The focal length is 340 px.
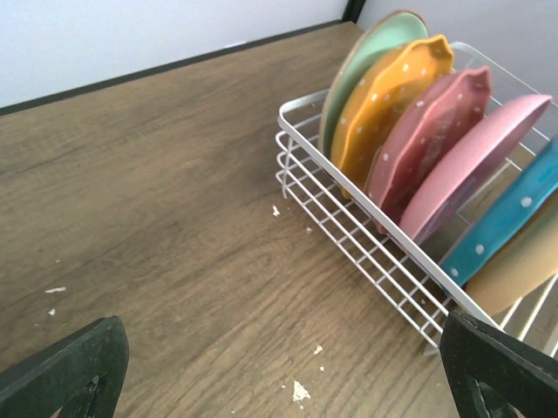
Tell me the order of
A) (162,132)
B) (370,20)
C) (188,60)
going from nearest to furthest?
(162,132) < (188,60) < (370,20)

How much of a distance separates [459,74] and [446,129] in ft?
0.284

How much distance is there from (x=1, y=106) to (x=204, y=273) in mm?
340

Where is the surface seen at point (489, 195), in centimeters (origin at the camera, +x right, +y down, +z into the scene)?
(31.8, -2.5, 52.1)

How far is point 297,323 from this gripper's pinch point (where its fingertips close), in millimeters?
255

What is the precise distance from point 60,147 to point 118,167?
7.0 centimetres

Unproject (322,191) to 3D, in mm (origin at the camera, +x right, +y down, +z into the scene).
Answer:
(51, -27, 446)

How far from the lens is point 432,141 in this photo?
0.362 metres

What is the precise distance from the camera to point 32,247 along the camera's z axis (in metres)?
0.319

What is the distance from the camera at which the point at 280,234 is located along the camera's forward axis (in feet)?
1.287

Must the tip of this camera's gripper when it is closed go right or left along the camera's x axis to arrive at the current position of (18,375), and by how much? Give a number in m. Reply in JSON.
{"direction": "left", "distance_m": 0.049}

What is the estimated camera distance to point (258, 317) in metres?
0.332

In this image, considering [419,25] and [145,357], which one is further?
[419,25]

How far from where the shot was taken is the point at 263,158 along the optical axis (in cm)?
45.4

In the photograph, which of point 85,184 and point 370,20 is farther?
point 370,20

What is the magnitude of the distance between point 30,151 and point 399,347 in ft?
1.487

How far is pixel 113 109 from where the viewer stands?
17.45 inches

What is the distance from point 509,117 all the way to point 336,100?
0.147 metres

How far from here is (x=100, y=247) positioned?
1.097 ft

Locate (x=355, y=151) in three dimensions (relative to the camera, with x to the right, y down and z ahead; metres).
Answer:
(0.075, -0.062, 0.355)

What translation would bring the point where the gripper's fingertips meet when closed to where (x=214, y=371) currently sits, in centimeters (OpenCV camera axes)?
(-6.0, 10.4, 20.1)

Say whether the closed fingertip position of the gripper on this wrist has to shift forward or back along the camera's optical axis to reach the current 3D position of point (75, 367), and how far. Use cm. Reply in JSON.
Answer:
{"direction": "back", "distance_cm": 2.2}

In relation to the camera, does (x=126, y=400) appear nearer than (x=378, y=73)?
Yes

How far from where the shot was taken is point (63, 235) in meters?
0.332

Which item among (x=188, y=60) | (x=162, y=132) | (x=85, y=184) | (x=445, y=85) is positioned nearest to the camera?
(x=445, y=85)

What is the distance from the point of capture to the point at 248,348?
1.028 feet

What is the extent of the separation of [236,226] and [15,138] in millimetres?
271
